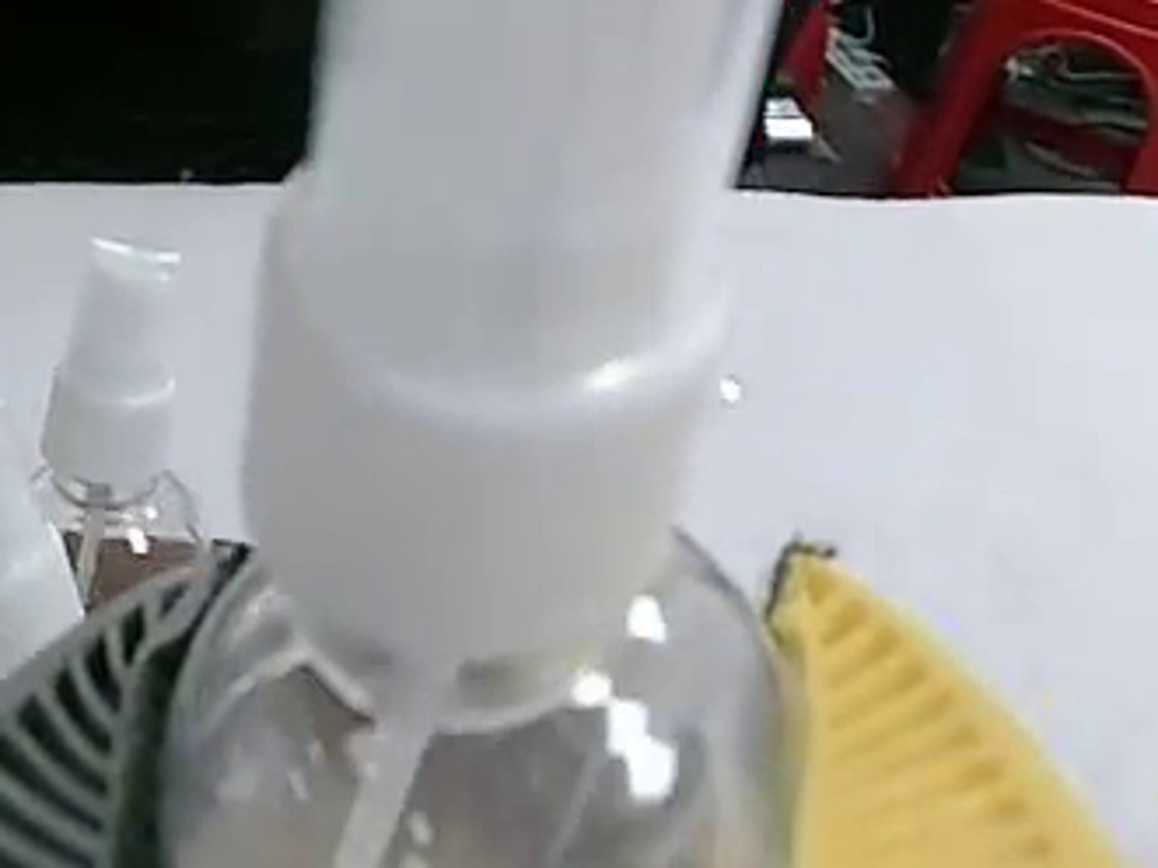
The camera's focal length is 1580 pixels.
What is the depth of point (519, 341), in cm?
7.8
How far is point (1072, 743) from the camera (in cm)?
38.1
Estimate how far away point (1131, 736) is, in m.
0.39
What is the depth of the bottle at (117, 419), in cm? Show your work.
True size ≈ 2.1 cm
Edge pixels: (44, 426), (173, 415)
Size in the image = √((173 − 44)² + (426 − 415)²) = 129 px
Distance from the camera = focal length × true size / size in the image = 1580 × 2.1 / 129 = 25.7 cm
